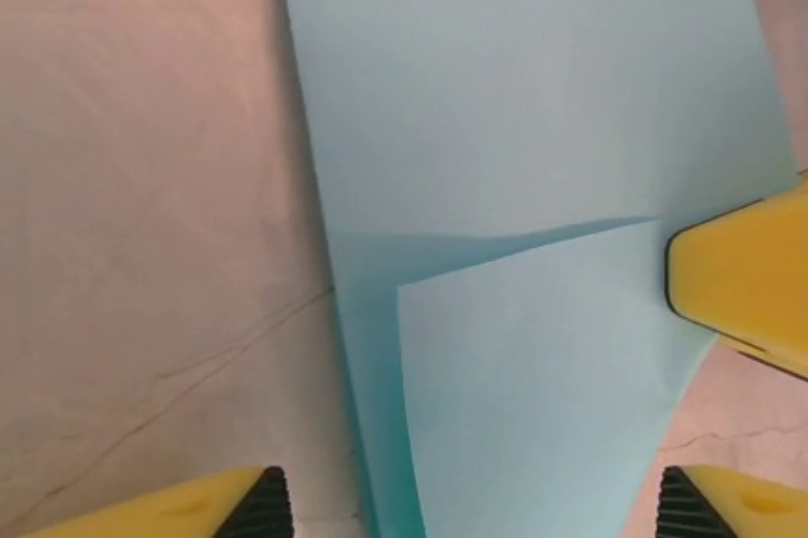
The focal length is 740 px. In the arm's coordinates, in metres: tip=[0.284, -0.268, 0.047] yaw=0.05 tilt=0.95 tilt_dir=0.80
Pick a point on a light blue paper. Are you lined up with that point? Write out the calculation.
Light blue paper: pixel (534, 64)
Spot straight below the gripper: (337, 474)
Gap right in the picture ≈ 0.035 m
Gap up in the picture ≈ 0.071 m
Picture right, in the arm's axes = (cos(yaw), sin(yaw)) = (cos(0.05), sin(0.05)) = (0.999, 0.050)
Picture up, in the arm's axes = (-sin(yaw), cos(yaw)) = (-0.050, 0.999)
Move = gap right × picture right + gap up × picture up = 0.035 × (0.999, 0.050) + 0.071 × (-0.050, 0.999) = (0.031, 0.073) m
Goal = tip + move = (0.284, -0.268) + (0.031, 0.073) = (0.315, -0.195) m
Length of the move = √(0.031² + 0.073²) = 0.079 m
Lined up (within 0.02 m)? 0.079 ≥ 0.02, so no
